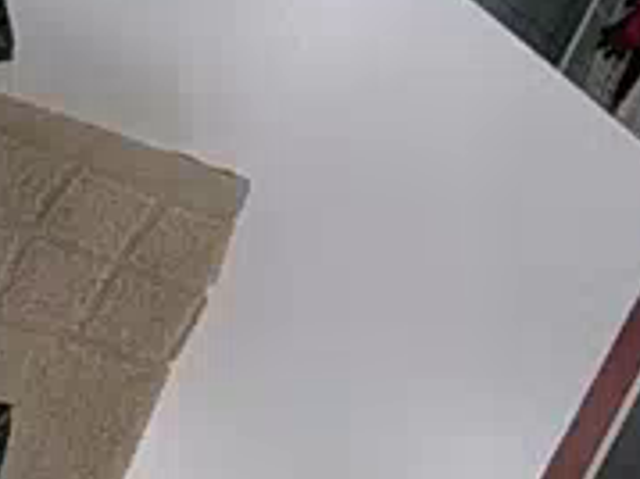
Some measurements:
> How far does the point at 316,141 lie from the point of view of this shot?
approximately 300 mm
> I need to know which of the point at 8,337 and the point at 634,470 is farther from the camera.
the point at 634,470
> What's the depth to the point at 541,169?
approximately 411 mm
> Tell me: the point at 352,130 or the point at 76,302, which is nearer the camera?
the point at 76,302
